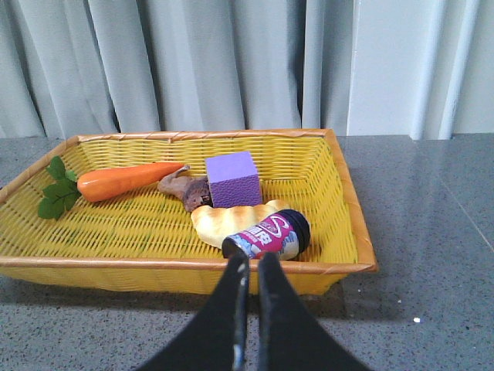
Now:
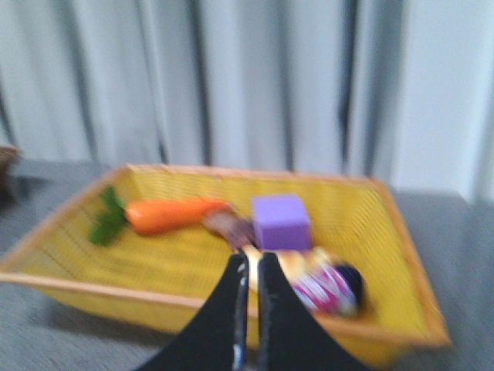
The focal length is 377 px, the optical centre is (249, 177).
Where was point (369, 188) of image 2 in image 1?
[318, 138]
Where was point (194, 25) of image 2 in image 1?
out of view
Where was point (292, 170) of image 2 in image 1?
[248, 128]
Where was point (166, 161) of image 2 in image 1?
[119, 130]
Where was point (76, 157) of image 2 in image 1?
[24, 132]
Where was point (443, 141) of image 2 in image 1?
[391, 87]
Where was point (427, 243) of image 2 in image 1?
[376, 186]
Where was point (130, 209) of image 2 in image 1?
[80, 180]
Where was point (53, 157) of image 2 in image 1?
[0, 135]
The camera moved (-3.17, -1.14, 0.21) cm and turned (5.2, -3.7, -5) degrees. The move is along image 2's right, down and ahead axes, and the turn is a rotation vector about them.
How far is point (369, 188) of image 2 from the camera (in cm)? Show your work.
In image 1: (318, 138)
Lens distortion: small
Without the rotation = (318, 138) rotated by (-5.2, 3.7, 5) degrees = (345, 179)
Parallax in x = 345 − 369 = -24 px
Pixels from centre = 345 − 249 = 96 px
Depth = (focal length × move right − pixels from centre × move ahead) / parallax = (377 × (-3.17) − 96 × 0.21) / (-24) = (-1195.09 − 20.16) / (-24) = -1215.25 / (-24) = 50.6 cm
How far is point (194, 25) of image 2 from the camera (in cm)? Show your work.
In image 1: out of view, so can't triangulate
Estimated depth ≈ 65.0 cm
